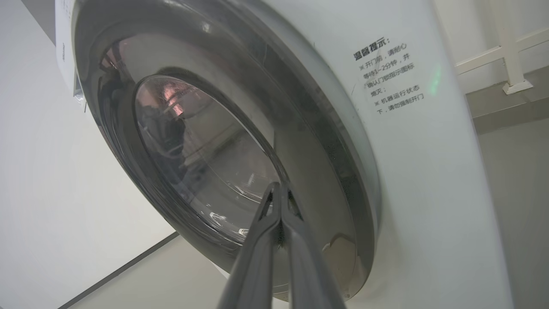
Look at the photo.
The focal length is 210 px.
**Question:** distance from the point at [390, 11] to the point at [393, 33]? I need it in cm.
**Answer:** 1.0 centimeters.

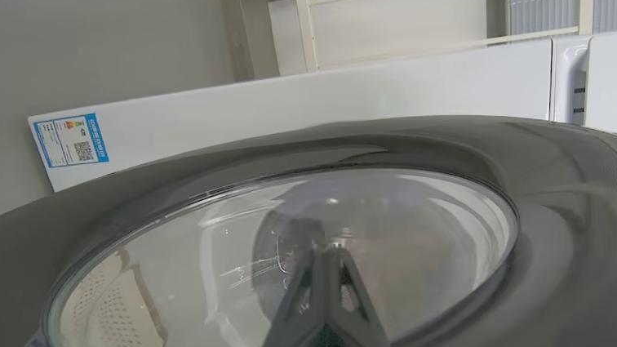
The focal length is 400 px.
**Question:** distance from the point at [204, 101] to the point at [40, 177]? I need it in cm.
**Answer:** 28.0 centimeters.

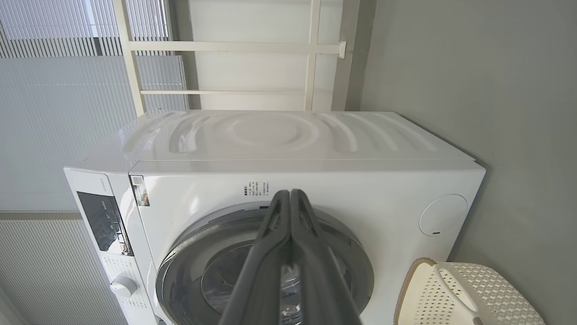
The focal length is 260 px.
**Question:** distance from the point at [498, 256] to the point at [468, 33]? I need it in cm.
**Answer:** 44.8 centimeters.

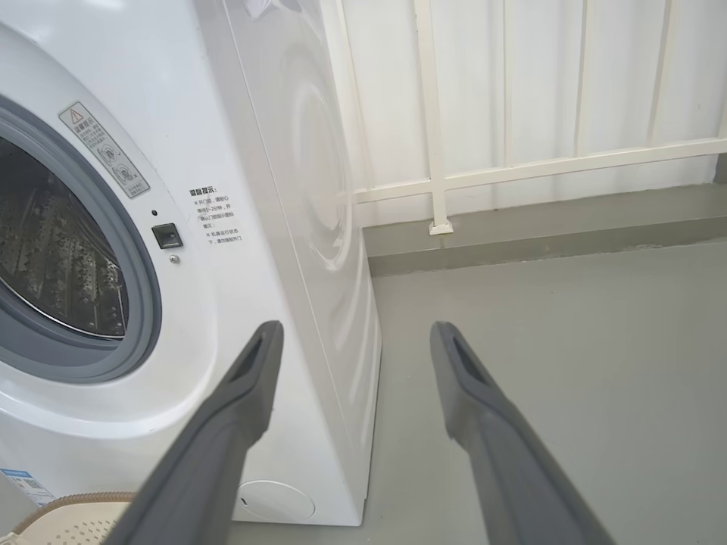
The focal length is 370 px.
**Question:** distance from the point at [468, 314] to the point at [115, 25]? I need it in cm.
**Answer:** 76.5 centimeters.

